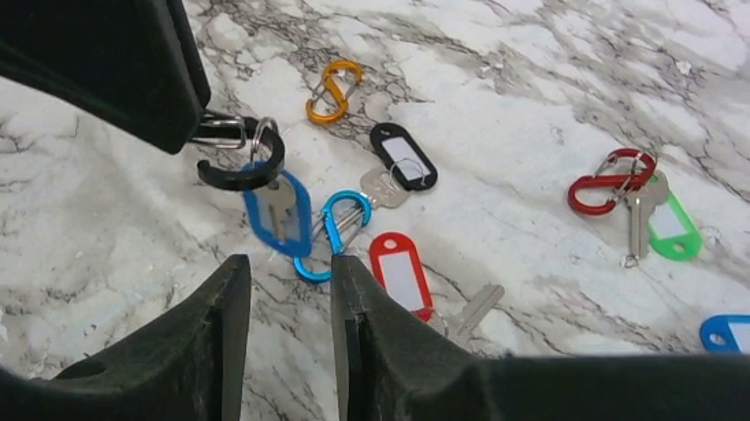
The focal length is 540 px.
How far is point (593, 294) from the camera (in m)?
0.237
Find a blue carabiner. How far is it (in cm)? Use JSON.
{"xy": [329, 223], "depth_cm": 25.7}
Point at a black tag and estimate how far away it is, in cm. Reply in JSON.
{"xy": [401, 155], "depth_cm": 28.2}
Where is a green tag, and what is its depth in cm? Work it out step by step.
Location: (675, 237)
Endpoints: (655, 210), (688, 259)
Apparent size = sqrt((688 - 655)**2 + (259 - 210)**2) = 59 px
True size ~ 2.7 cm
Depth = focal length * true size / apparent size = 540 * 2.7 / 59 = 24.7 cm
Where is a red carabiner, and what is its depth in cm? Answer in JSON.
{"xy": [623, 182], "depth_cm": 26.2}
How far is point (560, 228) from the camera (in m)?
0.257
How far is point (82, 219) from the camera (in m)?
0.269
